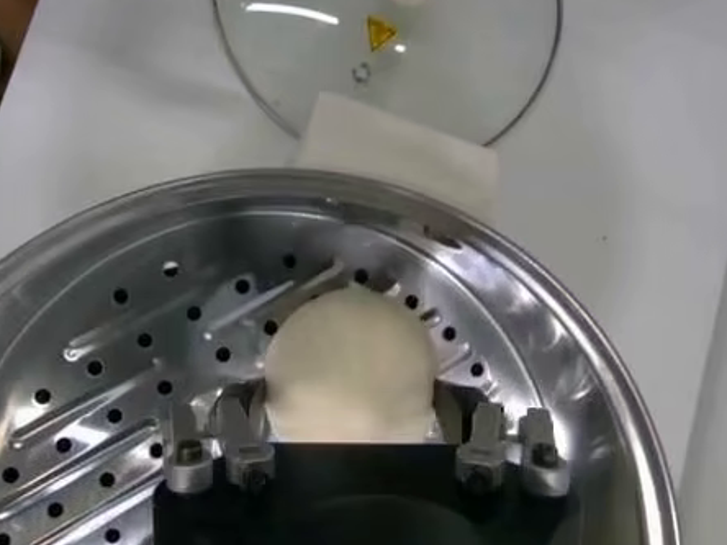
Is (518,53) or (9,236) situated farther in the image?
(518,53)

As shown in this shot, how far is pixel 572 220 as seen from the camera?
1.482 ft

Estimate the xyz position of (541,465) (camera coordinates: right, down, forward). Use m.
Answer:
(0.049, 0.054, 0.154)

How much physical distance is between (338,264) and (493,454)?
133 mm

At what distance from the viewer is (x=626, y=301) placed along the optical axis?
460 millimetres

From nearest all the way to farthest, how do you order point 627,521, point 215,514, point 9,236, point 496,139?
point 215,514, point 627,521, point 9,236, point 496,139

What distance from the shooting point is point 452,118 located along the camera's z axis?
432 millimetres

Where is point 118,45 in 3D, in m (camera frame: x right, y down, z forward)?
(-0.182, -0.169, 0.382)

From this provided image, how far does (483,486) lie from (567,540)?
2.3cm

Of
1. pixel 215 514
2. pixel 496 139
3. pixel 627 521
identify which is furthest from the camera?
pixel 496 139

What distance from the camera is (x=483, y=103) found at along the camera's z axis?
0.437 meters

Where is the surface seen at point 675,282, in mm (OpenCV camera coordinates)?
(262, 8, 471)

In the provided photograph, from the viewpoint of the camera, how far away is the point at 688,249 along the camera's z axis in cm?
47.5

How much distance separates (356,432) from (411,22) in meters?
0.335

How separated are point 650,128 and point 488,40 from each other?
0.525ft

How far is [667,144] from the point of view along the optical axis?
0.474 m

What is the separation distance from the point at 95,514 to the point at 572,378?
0.213 meters

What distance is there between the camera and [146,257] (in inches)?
9.60

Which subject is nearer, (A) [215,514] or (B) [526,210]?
(A) [215,514]

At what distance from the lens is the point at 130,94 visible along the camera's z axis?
0.382m

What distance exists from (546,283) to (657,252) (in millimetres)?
318

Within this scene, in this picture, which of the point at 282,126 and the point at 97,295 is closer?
the point at 97,295

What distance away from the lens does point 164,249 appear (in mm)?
243
